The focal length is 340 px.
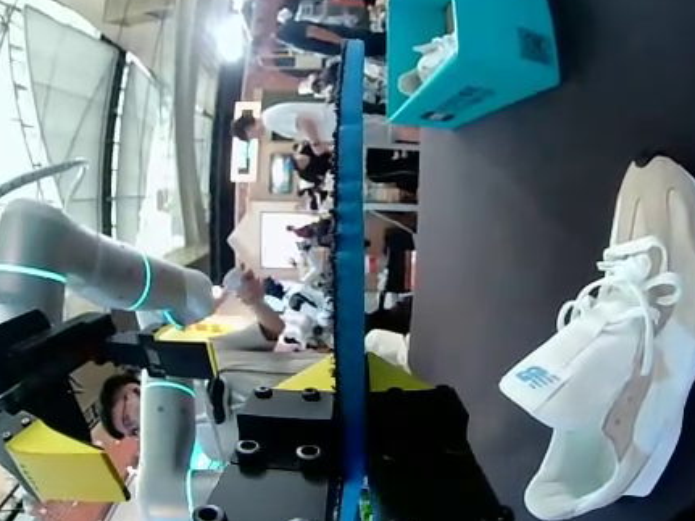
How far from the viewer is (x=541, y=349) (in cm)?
18.2

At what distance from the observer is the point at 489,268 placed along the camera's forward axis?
51.8 centimetres

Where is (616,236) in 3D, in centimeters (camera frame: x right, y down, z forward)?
(19.2, -1.3, 18.6)

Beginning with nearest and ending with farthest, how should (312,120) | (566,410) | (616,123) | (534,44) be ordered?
(566,410), (616,123), (534,44), (312,120)

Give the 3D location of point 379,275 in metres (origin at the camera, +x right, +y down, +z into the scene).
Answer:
(0.263, 0.120, 2.772)

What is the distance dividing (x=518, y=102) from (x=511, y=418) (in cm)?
45.5

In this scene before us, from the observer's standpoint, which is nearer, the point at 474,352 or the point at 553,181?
the point at 553,181

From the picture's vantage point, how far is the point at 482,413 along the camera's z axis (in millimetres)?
506

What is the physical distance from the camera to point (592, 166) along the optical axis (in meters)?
0.275

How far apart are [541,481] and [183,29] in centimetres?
647.2

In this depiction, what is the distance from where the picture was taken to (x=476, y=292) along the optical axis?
56.5 cm

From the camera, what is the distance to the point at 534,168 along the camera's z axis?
381 millimetres

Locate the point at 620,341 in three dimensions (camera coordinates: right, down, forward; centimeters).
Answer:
(15.6, 5.1, 14.5)

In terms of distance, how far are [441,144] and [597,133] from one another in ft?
1.599

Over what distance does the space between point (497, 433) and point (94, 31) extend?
6.556 meters

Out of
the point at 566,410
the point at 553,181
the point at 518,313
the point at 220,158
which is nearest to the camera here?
the point at 566,410

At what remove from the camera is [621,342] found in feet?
0.473

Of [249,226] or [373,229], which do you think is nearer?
[373,229]

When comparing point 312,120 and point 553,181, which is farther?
point 312,120

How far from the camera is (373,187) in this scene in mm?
2906

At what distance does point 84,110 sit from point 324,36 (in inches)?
160.09

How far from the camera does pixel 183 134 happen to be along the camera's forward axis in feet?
17.137

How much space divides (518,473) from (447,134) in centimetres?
65.6
